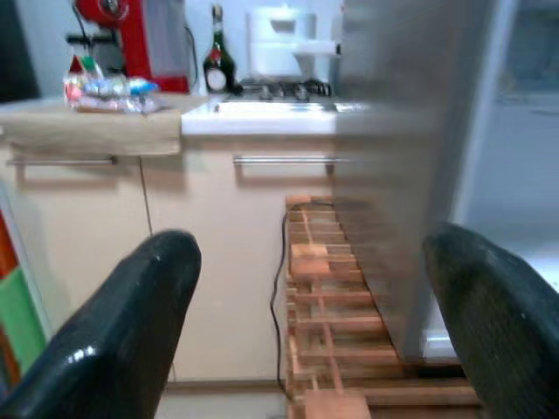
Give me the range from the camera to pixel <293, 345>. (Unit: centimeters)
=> 38.0
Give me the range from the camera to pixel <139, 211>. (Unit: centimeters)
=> 74.1
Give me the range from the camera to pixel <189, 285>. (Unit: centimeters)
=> 9.3
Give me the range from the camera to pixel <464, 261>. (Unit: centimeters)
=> 8.0
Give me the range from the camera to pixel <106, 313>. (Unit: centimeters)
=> 6.1
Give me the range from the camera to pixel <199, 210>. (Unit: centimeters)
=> 74.4
